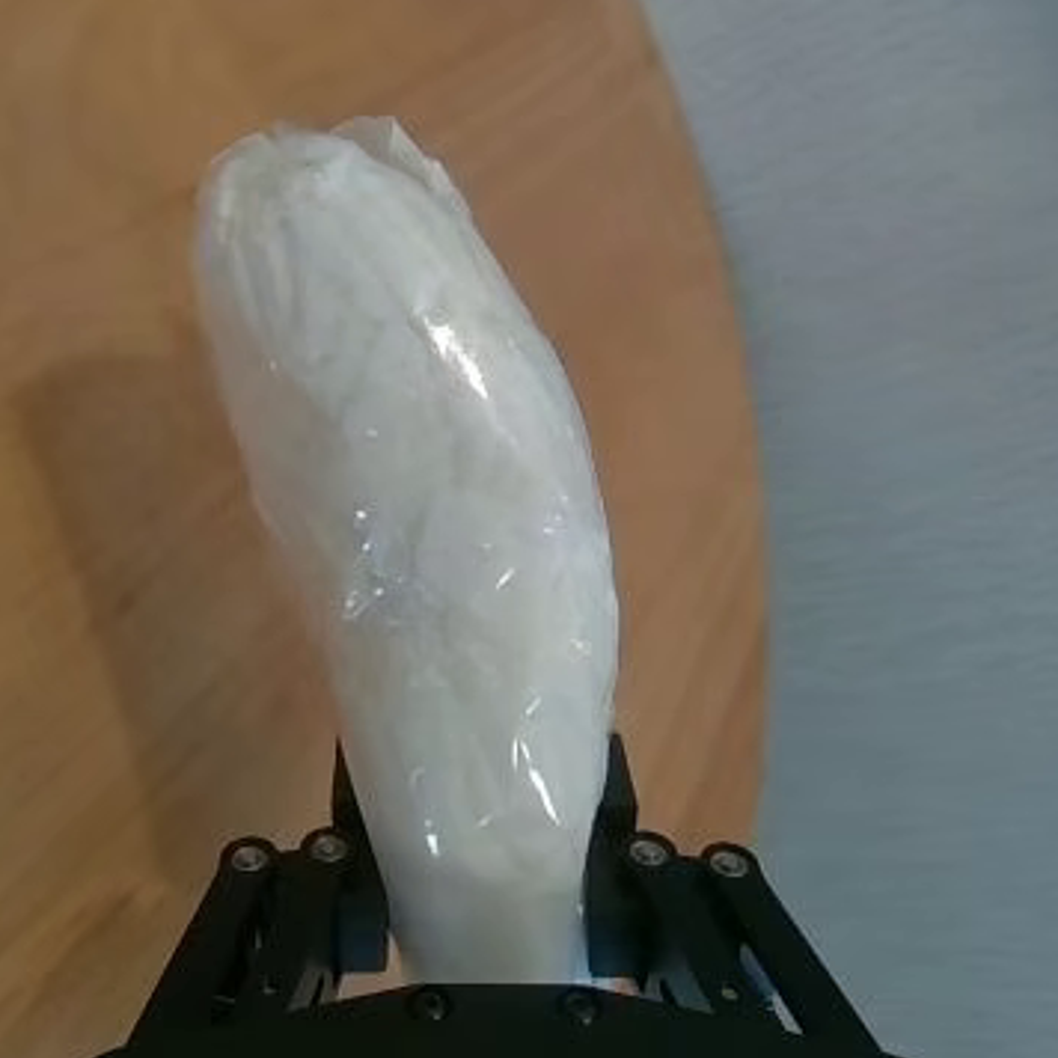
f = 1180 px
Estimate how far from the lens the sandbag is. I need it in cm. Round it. about 13cm
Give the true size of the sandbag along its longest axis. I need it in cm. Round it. about 10cm
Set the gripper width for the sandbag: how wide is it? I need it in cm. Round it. about 4cm
